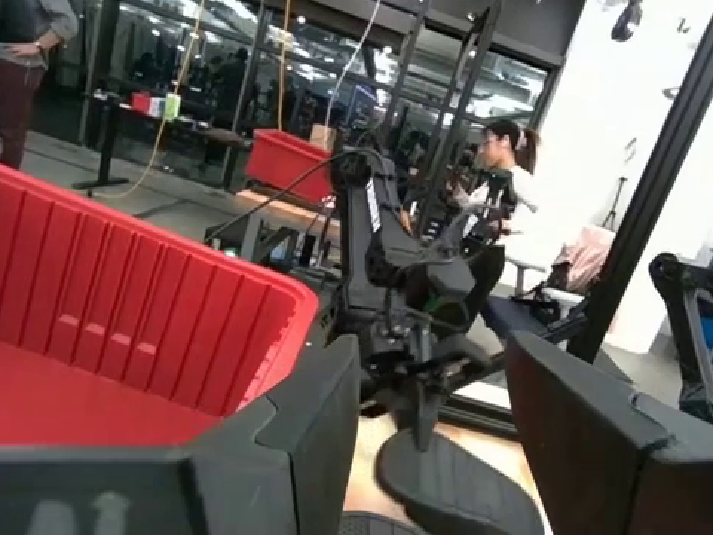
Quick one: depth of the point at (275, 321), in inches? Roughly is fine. 23 inches
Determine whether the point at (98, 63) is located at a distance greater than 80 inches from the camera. yes
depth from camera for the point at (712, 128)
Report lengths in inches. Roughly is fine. 150 inches
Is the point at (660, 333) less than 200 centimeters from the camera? no
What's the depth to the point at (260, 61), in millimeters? 4632 millimeters
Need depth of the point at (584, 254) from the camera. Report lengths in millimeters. 2628 millimeters
